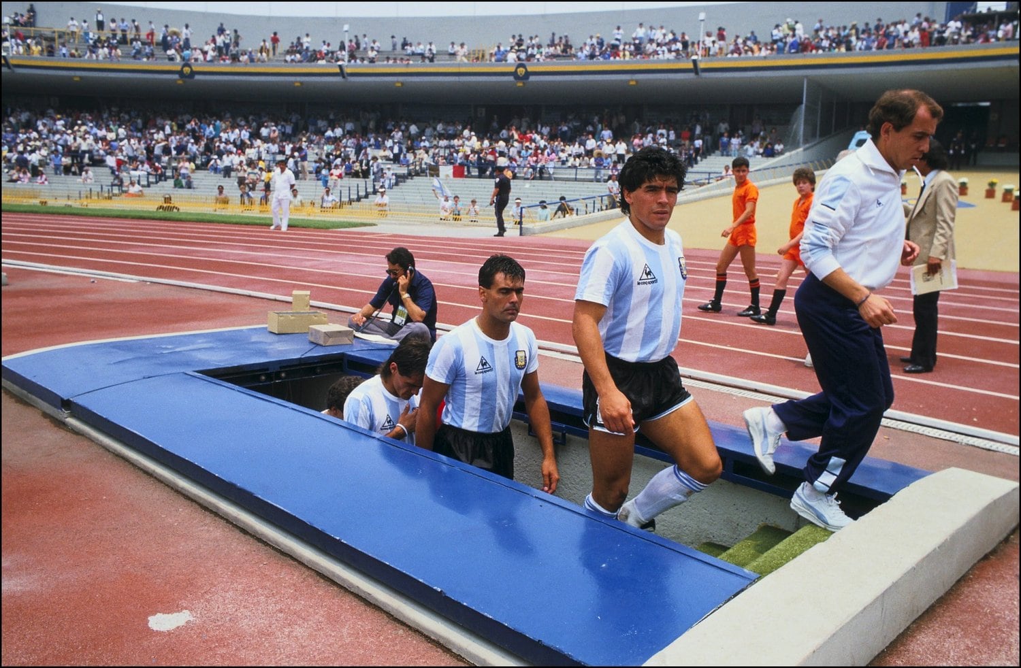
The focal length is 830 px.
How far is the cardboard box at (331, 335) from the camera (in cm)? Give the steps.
Edge pixels: (308, 335), (354, 335)
Real size ≈ 34.5 cm
Size in pixels = 354 - 308 = 46 px
Distance from the camera = focal length * real size / size in pixels = 830 * 34.5 / 46 = 622.5 cm
